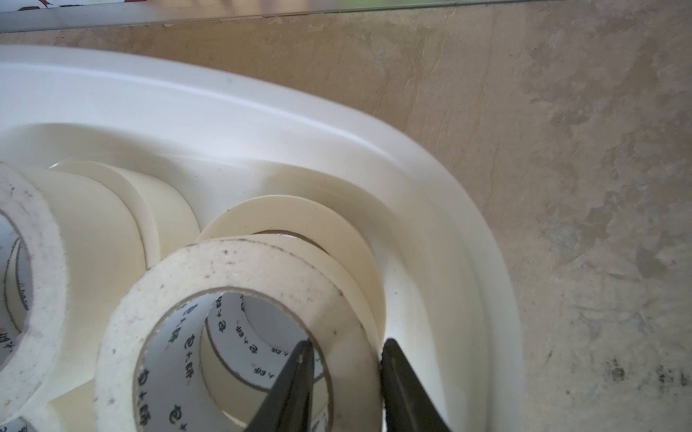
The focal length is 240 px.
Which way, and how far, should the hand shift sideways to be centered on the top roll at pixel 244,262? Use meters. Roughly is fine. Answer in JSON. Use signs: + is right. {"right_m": -0.04}
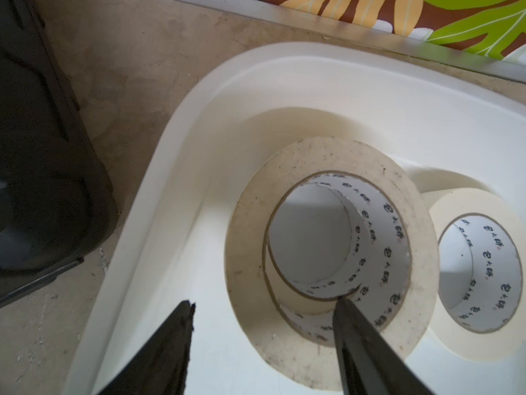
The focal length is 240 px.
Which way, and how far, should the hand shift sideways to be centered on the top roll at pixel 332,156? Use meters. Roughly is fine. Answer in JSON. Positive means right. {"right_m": 0.03}
